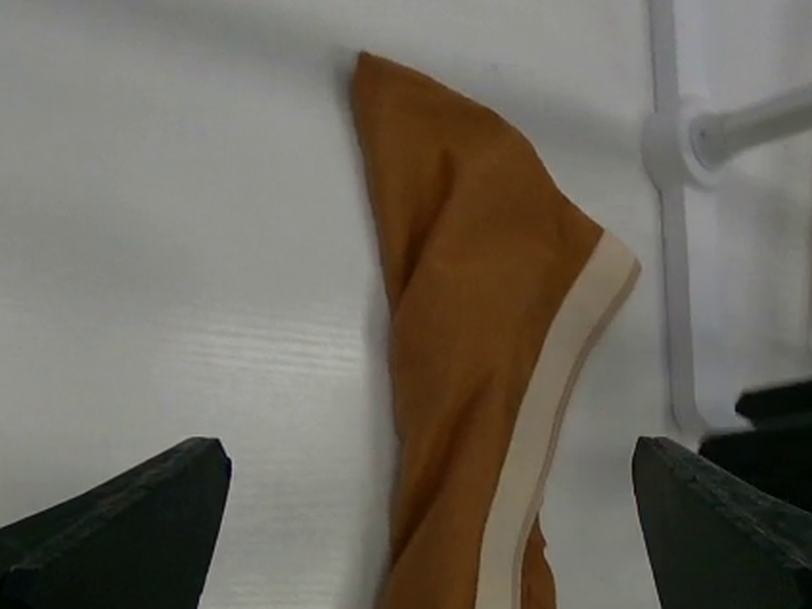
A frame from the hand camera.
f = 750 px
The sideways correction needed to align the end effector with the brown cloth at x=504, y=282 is 3 cm to the right.
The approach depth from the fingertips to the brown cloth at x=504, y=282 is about 20 cm.
